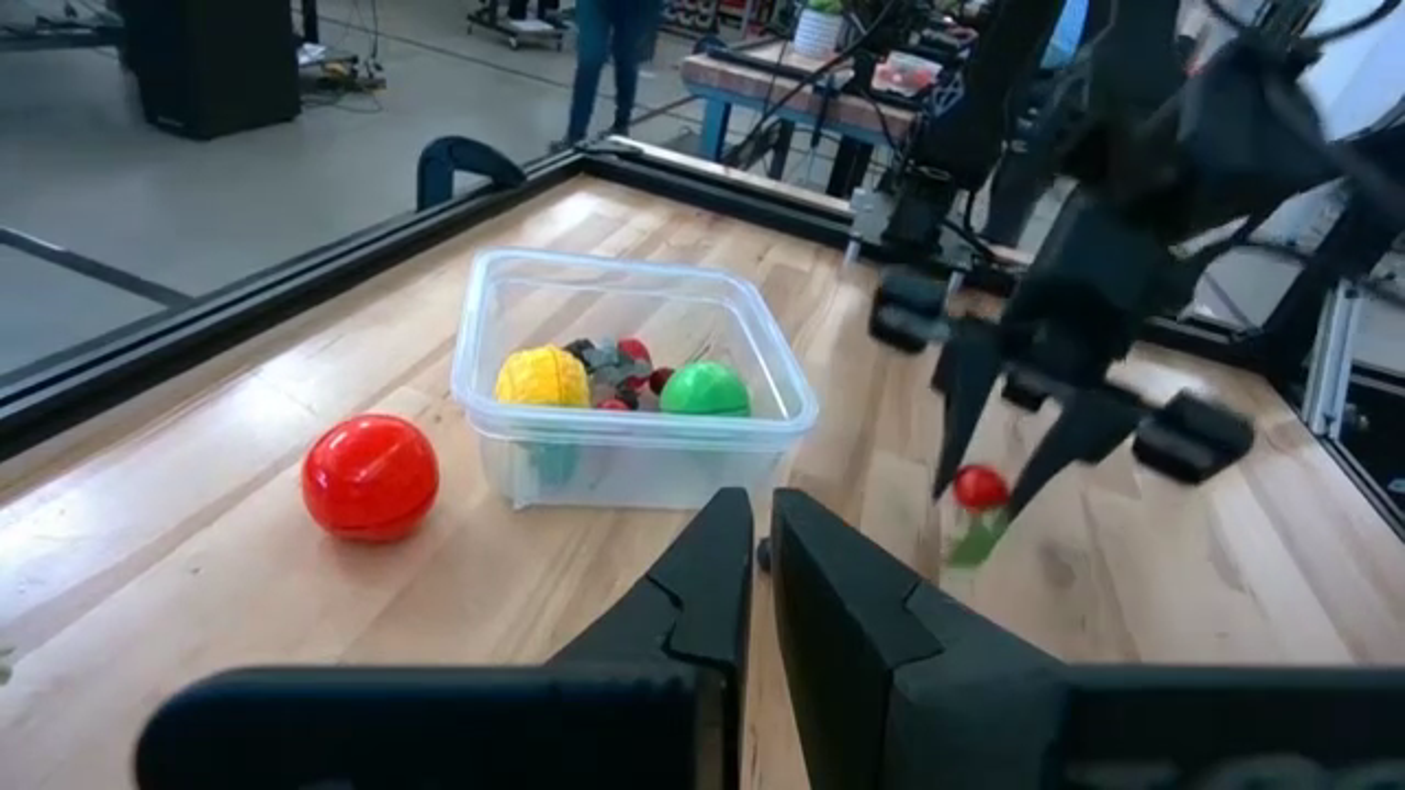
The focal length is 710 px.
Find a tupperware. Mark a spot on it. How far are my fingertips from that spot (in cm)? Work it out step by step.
Where the fingertips would meet: at (774, 526), depth: about 11.0 cm
Tupperware: at (773, 376), depth: about 35.5 cm
Forward = object depth - fingertip depth = 35.5 - 11.0 = 24.5 cm
Right of the fingertips: about 2.2 cm
Down from the fingertips: about -3.2 cm
Distance = sqrt(forward^2 + right^2 + down^2) = sqrt(24.5^2 + 2.2^2 + (-3.2)^2) = 24.8 cm
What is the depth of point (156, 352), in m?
0.345
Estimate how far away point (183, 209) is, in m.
2.344
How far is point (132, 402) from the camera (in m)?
0.333
